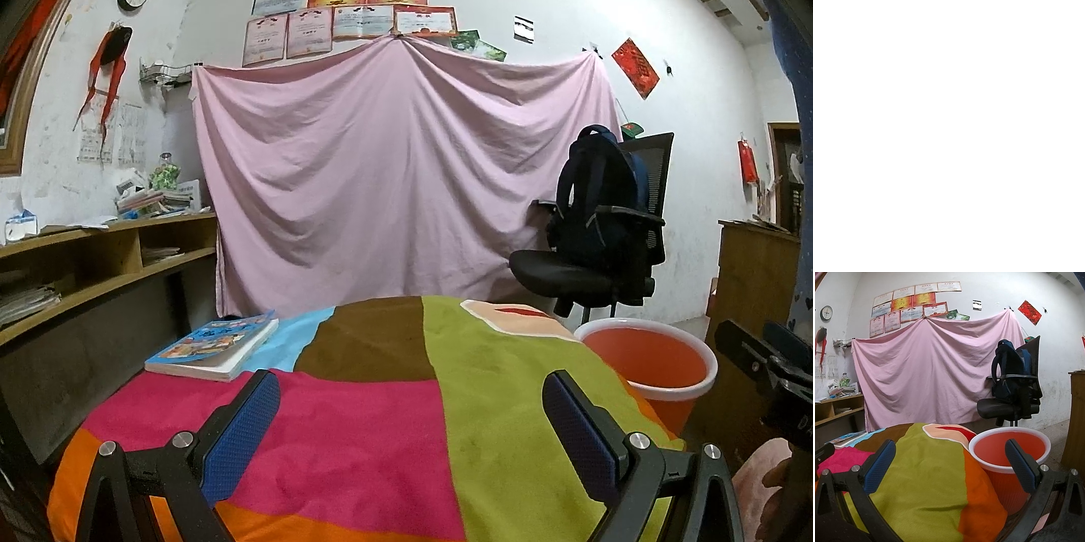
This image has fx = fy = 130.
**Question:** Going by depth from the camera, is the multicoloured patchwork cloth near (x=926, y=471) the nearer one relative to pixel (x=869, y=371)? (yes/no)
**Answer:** Yes

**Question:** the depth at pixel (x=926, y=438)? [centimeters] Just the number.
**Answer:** 39.8

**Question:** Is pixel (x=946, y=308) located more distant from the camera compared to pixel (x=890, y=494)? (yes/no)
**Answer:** Yes

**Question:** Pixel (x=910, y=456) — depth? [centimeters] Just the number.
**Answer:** 28.2

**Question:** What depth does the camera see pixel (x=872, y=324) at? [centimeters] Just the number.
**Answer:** 109.9

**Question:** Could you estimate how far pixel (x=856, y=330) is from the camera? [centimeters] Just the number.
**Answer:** 108.9

